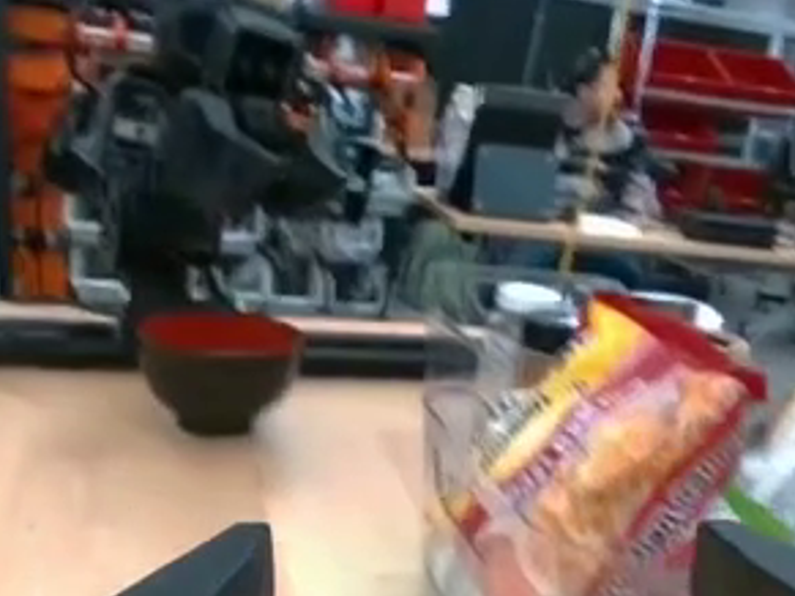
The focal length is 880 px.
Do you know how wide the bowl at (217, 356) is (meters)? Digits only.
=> 0.097
